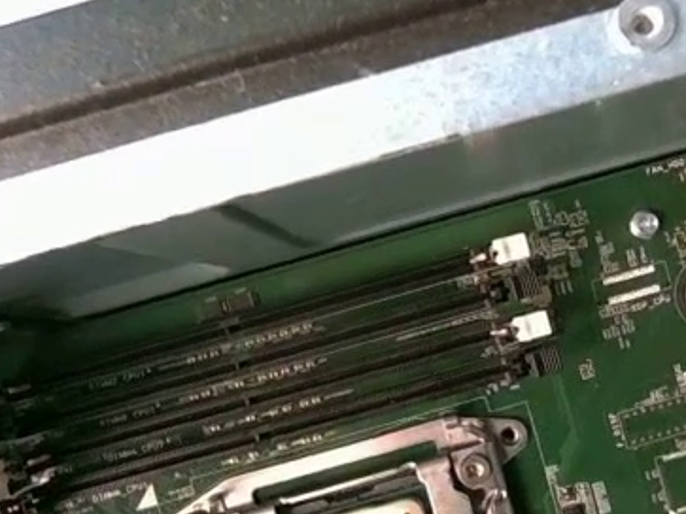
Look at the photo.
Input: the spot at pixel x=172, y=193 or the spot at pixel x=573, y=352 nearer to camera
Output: spot at pixel x=172, y=193
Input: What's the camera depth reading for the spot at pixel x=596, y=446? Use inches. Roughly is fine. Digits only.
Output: 8
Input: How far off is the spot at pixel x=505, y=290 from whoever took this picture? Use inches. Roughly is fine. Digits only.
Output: 7
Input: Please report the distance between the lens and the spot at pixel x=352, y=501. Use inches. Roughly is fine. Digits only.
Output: 8
